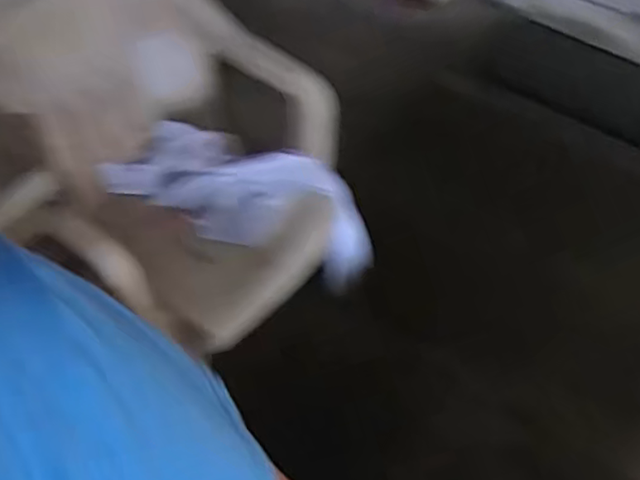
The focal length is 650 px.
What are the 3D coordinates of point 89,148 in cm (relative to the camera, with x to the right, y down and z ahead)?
(-40.8, -16.2, 115.7)

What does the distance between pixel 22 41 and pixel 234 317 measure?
0.629 metres

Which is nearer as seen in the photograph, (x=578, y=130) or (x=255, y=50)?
(x=255, y=50)

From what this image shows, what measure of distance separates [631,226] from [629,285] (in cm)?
20.4

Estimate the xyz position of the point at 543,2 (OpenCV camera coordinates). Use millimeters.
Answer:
(788, -837, 2299)

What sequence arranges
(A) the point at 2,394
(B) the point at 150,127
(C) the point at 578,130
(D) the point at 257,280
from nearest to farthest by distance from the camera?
(A) the point at 2,394 < (D) the point at 257,280 < (B) the point at 150,127 < (C) the point at 578,130

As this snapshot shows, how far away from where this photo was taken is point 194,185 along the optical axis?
4.101 feet

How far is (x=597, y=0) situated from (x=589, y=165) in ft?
1.967

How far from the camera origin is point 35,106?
1.104 meters

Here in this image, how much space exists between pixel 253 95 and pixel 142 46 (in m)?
0.221

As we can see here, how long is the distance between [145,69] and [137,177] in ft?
0.680

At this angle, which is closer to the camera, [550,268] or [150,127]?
[150,127]

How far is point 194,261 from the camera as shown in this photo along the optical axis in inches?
48.02

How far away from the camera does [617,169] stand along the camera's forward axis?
2207 millimetres

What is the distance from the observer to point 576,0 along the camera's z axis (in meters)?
2.300

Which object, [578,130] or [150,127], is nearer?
[150,127]

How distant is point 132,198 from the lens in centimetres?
127.0

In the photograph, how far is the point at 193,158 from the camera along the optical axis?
1261mm

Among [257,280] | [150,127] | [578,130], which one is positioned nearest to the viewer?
[257,280]

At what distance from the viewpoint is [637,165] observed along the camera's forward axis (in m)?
2.175

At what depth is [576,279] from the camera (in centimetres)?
234.9

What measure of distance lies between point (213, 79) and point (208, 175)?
19.2 centimetres

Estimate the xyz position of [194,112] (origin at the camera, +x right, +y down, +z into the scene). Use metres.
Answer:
(-0.258, -0.263, 1.338)
